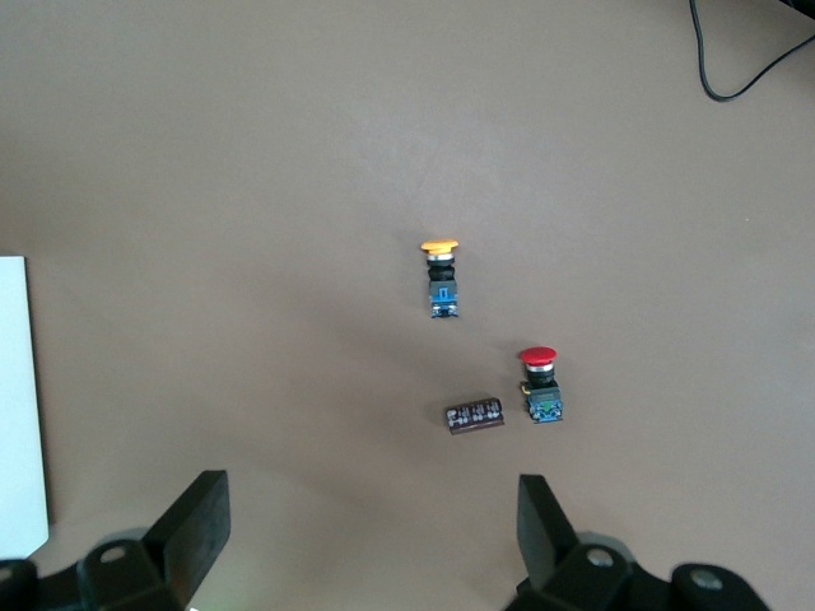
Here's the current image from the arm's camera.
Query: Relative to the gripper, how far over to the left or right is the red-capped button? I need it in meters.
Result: 0.151 m right
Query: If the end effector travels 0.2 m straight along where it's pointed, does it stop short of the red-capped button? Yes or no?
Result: yes
